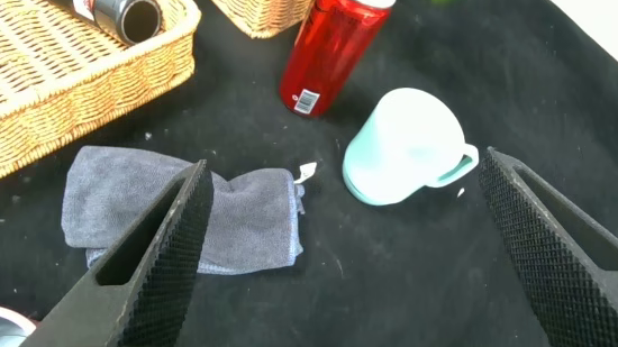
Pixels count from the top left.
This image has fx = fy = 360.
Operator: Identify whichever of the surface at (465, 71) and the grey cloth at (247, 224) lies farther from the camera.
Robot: surface at (465, 71)
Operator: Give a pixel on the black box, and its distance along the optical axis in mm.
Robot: No black box visible.
